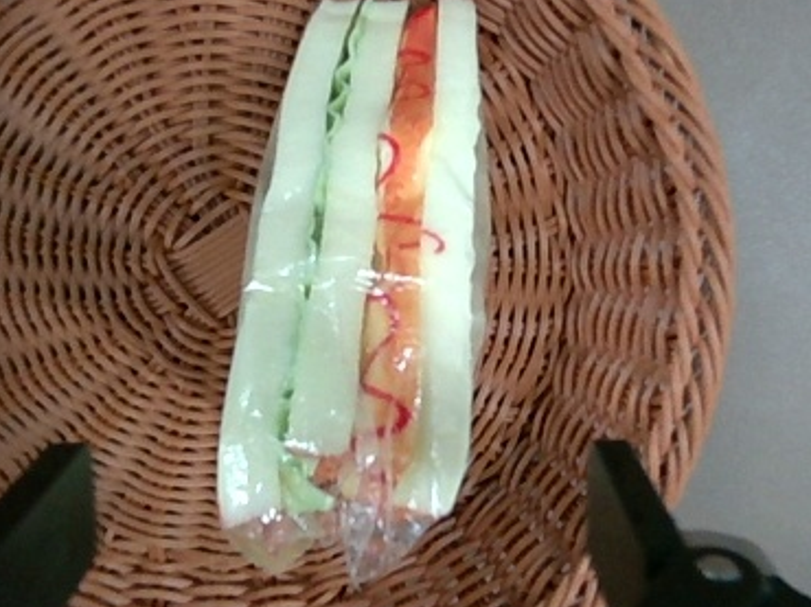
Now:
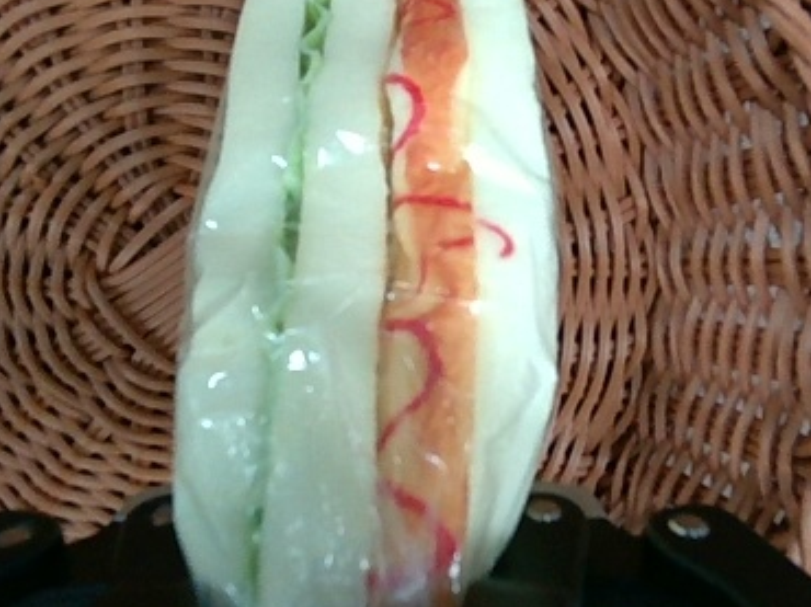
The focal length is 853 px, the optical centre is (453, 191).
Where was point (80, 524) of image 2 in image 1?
[136, 435]
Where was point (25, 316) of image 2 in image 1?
[109, 278]
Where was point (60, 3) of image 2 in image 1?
[151, 55]
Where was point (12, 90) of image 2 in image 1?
[112, 115]
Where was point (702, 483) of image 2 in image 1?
[592, 426]
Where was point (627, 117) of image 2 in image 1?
[555, 158]
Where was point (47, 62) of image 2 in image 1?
[139, 97]
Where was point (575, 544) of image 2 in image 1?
on the gripper
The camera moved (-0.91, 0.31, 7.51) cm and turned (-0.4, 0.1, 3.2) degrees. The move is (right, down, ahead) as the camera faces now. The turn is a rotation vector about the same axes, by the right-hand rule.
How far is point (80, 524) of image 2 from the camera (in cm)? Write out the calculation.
Same point in image 1: (136, 435)
Lens distortion: small
Corrected for the turn = (136, 435) rotated by (0.4, -0.1, -3.2) degrees = (149, 446)
Shift in y = 446 - 524 = -78 px
Pixels from centre = 446 - 191 = 255 px
Depth = (focal length * move down - pixels from centre * move ahead) / shift = (853 * 0.31 - 255 * 7.51) / (-78) = (264.43 - 1915.05) / (-78) = -1650.62 / (-78) = 21.2 cm
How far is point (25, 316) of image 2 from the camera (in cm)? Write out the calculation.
Same point in image 1: (109, 278)
Lens distortion: small
Corrected for the turn = (109, 278) rotated by (0.4, -0.1, -3.2) degrees = (113, 291)
Shift in x = 113 - 25 = 88 px
Pixels from centre = 113 - 453 = -340 px
Depth = (focal length * move right - pixels from centre * move ahead) / shift = (853 * (-0.91) - (-340) * 7.51) / 88 = (-776.23 - (-2553.4)) / 88 = 1777.17 / 88 = 20.2 cm
